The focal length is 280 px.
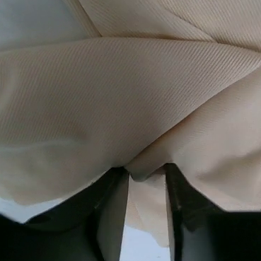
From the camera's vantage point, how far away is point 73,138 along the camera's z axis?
125 mm

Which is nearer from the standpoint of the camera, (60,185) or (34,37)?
(34,37)

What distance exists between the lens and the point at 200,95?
0.364 feet

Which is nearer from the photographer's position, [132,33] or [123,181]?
[132,33]

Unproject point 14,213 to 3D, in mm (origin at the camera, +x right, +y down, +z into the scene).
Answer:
(-75, 54, 186)

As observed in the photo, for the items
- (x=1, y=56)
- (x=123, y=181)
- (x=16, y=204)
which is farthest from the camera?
(x=16, y=204)

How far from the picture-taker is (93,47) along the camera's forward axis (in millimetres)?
105

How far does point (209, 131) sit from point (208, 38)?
0.133 feet

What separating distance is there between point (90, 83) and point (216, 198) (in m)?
0.098

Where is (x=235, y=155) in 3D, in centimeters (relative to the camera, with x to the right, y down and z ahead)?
(5.5, 1.3, 13.9)

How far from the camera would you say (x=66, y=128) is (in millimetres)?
121

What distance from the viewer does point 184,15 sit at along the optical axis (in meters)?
0.103

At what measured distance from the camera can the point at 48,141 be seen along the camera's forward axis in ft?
0.408

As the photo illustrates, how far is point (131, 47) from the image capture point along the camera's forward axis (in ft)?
0.346

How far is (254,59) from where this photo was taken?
104 millimetres

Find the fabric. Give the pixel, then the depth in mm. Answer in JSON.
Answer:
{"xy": [168, 92], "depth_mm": 111}

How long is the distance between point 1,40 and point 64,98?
0.105 ft

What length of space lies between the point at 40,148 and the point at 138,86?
0.178ft
